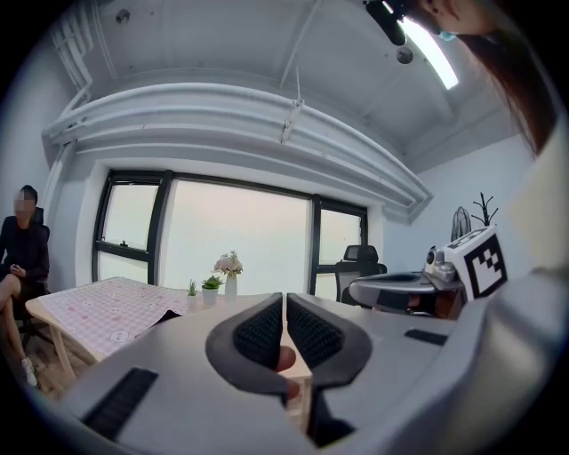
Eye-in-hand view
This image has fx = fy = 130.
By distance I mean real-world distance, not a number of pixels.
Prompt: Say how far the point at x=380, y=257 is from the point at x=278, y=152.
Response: 6.1 ft

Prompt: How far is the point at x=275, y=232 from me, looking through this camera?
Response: 4.9 ft

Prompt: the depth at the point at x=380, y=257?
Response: 5.3 ft

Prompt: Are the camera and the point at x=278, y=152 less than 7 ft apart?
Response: yep

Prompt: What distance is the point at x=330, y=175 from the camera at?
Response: 4.7 ft

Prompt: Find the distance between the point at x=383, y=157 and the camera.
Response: 3.5 ft

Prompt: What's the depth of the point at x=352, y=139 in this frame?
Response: 3.0 ft

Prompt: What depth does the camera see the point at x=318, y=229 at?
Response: 5.2 ft

